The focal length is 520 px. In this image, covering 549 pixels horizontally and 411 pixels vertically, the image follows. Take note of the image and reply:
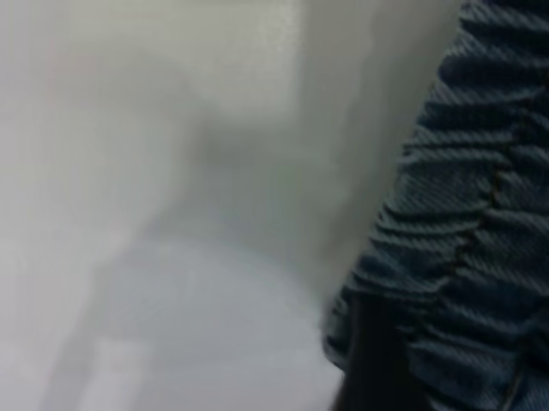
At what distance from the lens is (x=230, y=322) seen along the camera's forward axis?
0.410 feet

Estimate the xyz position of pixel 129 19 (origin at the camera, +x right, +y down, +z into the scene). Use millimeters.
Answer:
(-27, -35, 96)

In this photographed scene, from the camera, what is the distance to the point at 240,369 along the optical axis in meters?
0.13

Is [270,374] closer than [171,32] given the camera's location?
No

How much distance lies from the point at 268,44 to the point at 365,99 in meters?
0.02

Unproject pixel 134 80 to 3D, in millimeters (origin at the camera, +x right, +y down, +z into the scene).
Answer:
(-28, -25, 100)

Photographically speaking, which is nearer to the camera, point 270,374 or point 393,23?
point 393,23

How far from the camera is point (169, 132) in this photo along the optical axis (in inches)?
4.13

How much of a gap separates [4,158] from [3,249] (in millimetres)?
21

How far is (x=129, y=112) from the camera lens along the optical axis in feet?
0.34

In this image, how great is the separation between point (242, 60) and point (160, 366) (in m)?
0.08

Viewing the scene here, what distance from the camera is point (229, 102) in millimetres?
103

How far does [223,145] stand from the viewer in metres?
0.11

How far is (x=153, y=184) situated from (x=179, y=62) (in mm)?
26

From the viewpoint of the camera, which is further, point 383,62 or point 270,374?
point 270,374

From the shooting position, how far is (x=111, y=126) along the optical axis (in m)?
0.10

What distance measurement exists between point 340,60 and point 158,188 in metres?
0.04

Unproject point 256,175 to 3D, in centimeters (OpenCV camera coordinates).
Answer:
(-0.5, -0.8, 10.9)

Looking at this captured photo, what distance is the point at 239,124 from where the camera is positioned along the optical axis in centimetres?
10.5

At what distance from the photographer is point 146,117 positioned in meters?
0.10

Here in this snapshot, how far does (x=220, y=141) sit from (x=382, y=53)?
36mm
